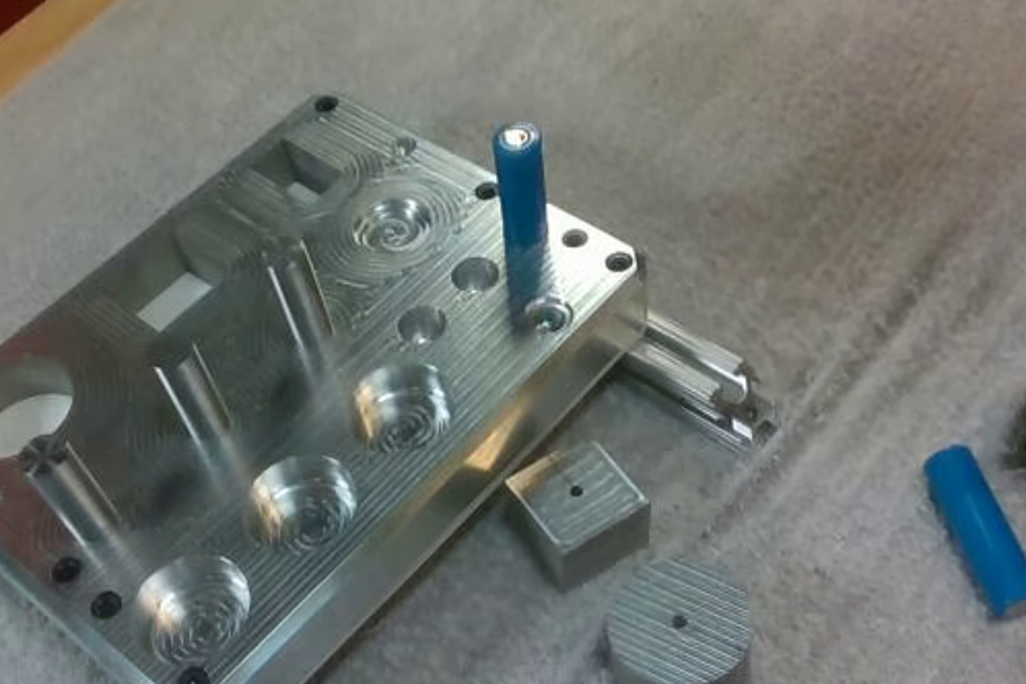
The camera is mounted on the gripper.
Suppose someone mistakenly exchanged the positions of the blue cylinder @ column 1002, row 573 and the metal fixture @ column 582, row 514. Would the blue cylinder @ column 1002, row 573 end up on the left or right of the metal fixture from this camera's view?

left

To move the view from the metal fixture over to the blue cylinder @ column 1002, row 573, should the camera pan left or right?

right

